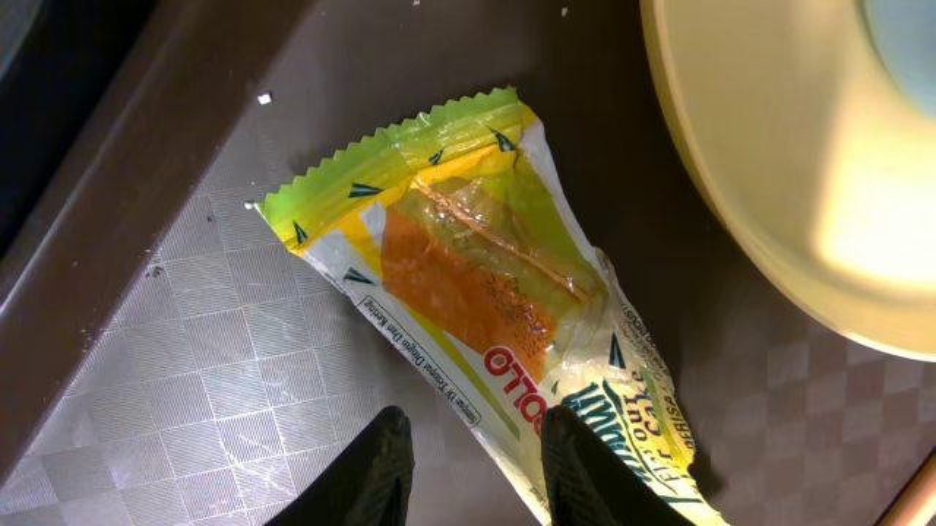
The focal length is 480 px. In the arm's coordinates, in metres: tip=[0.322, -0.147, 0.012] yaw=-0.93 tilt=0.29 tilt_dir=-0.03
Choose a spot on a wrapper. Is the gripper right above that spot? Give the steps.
Wrapper: pixel (427, 218)
Where the gripper would land: (463, 421)
Offset right in the picture ≈ -0.007 m
Offset up in the picture ≈ 0.041 m
Picture right, in the arm's axes = (cos(yaw), sin(yaw)) = (cos(-0.93), sin(-0.93)) = (0.598, -0.802)
Picture up, in the arm's axes = (-sin(yaw), cos(yaw)) = (0.802, 0.598)
Move = offset right × picture right + offset up × picture up = -0.007 × (0.598, -0.802) + 0.041 × (0.802, 0.598) = (0.029, 0.030) m
Goal = tip + move = (0.322, -0.147) + (0.029, 0.030) = (0.351, -0.117) m
Distance to move = √(0.029² + 0.030²) = 0.042 m
Lined up (within 0.02 m)? 0.042 ≥ 0.02, so no
